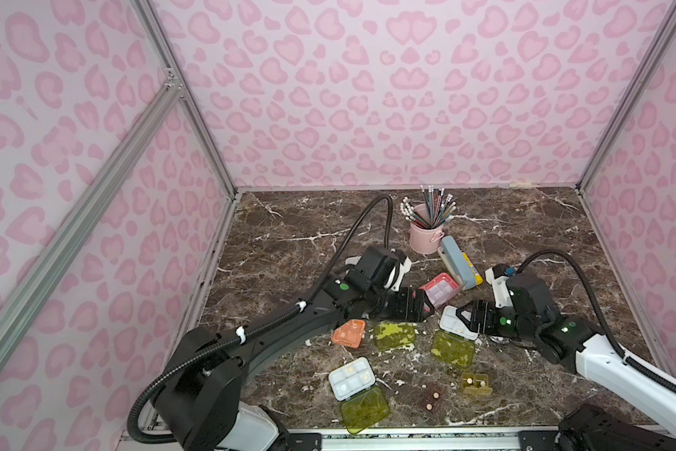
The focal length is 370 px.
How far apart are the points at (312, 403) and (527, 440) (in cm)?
45.9
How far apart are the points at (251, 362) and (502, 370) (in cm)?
61.9
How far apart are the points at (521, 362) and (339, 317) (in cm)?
51.8
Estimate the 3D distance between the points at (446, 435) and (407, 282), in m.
0.371
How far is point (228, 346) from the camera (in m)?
0.456
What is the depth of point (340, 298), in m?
0.588
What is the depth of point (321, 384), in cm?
84.2
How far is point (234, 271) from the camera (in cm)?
104.2
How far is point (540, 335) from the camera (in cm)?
63.2
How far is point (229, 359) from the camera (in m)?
0.444
